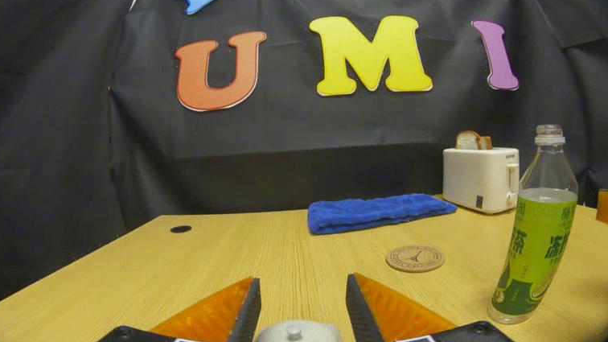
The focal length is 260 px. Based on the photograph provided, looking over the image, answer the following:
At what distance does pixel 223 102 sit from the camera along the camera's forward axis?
67.7 centimetres

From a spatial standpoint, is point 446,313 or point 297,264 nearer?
point 446,313

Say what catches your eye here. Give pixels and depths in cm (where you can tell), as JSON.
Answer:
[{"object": "bench", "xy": [284, 249], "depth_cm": 42.4}, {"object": "small round knob", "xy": [293, 332]}, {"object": "coaster", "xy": [415, 257], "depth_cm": 33.6}, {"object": "bottle", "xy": [535, 233]}]

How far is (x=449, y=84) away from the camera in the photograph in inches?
23.99

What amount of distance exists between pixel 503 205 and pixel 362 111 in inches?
17.21

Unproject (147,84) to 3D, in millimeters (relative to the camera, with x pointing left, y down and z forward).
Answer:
(511, -328, 685)

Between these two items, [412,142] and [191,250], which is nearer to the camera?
[191,250]

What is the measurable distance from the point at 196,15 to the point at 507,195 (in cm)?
108.2

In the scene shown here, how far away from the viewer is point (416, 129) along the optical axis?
2.064 feet

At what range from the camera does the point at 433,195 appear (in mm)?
656

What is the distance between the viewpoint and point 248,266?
363mm

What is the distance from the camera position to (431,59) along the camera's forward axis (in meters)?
0.613

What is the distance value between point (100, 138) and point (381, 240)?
2.862 ft

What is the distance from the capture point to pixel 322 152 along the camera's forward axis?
0.650 metres

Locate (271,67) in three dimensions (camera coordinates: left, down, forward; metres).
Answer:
(0.090, -0.331, 0.663)

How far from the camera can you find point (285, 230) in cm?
52.4

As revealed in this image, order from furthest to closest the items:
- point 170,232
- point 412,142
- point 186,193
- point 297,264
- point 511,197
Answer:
point 186,193
point 412,142
point 170,232
point 511,197
point 297,264

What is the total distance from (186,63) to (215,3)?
11.21 inches
